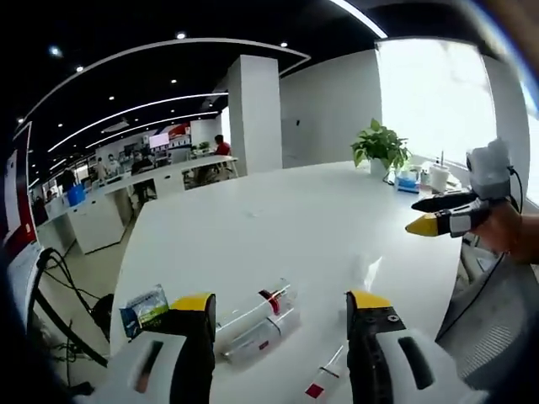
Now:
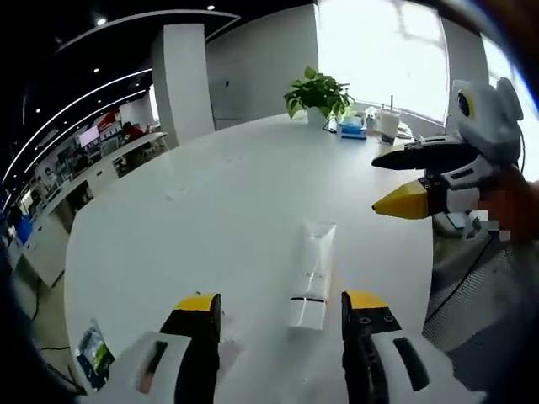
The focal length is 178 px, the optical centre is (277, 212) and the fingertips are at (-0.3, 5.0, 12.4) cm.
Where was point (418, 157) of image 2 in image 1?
[440, 203]
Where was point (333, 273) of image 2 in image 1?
[372, 288]
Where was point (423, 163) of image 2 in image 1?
[443, 206]
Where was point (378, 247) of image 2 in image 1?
[411, 275]
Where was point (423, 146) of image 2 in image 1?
[444, 196]
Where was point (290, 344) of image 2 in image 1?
[323, 345]
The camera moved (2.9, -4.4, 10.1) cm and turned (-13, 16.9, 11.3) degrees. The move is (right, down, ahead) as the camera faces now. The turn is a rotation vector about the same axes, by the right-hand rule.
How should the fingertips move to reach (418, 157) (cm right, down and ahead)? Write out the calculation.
Same point in image 1: (440, 203)
Lens distortion: too large to triangulate
Depth ≈ 14.6 cm
Right of the camera ≈ 15.7 cm
Down from the camera ≈ -6.1 cm
From the fingertips = (right, down, depth) - fingertips = (15.7, -6.1, 14.6) - (-0.3, 5.0, 12.4) = (16.0, -11.1, 2.2) cm
Would the fingertips close on that exact spot? no
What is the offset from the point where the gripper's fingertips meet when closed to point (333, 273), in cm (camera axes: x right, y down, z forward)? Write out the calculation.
Same point in image 1: (372, 288)
Lens distortion: too large to triangulate
Depth ≈ 22.9 cm
Right of the camera ≈ 7.8 cm
Down from the camera ≈ 8.4 cm
From the fingertips = (right, down, depth) - fingertips = (7.8, 8.4, 22.9) - (-0.3, 5.0, 12.4) = (8.1, 3.4, 10.5) cm
Would the fingertips close on that exact spot? no
